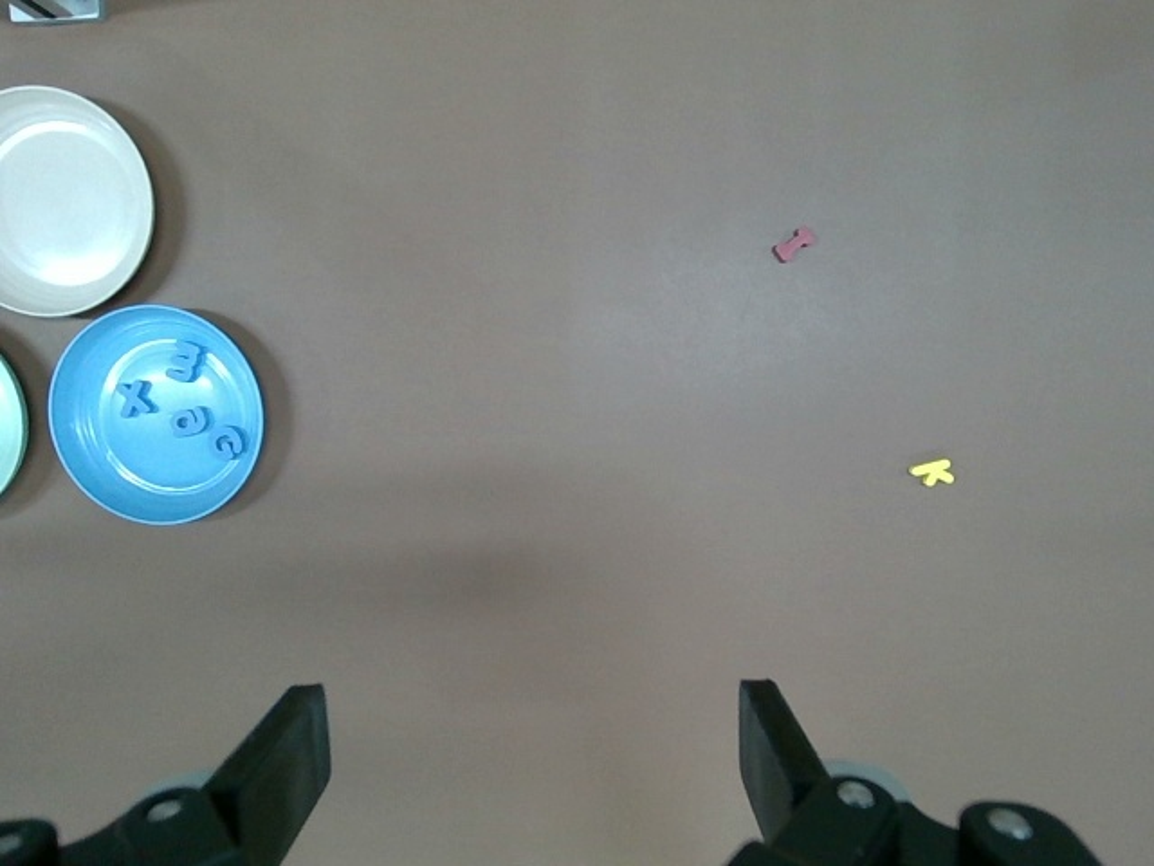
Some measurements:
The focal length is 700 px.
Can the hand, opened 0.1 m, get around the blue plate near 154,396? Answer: No.
